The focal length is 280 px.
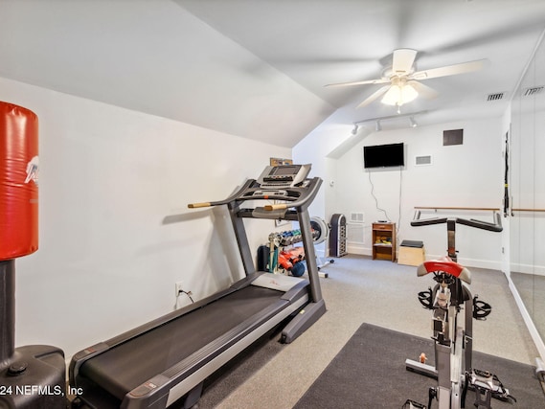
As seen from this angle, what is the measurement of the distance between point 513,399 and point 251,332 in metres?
1.77

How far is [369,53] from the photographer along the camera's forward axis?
243cm

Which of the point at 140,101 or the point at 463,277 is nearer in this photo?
the point at 463,277

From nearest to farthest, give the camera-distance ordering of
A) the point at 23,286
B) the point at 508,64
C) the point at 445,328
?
the point at 445,328 < the point at 23,286 < the point at 508,64

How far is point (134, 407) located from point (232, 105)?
8.39 ft

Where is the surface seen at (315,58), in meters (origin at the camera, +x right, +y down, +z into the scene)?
(0.40, -1.35, 2.55)

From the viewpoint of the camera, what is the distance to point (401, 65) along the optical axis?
2339mm

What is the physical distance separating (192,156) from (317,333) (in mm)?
2129

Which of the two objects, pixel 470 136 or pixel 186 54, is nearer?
pixel 186 54

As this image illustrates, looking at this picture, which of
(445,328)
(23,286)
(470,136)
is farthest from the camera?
(470,136)

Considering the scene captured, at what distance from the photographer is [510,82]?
10.0ft

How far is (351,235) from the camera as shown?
19.2 feet

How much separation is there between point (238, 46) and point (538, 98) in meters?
2.54

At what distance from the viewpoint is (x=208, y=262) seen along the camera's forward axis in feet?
9.98

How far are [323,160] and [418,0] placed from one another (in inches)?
151

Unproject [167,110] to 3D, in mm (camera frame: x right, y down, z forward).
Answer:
(-941, -842, 2518)

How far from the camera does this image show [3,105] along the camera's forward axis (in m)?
1.14

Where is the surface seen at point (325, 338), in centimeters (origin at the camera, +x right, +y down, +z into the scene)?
(49, 123, 251)

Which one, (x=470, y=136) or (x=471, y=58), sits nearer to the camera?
(x=471, y=58)

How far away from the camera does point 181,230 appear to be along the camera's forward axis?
9.02 feet

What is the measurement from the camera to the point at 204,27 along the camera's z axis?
2.03m

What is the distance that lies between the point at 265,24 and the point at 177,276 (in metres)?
2.30

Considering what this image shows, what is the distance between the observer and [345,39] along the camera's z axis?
2.22 m
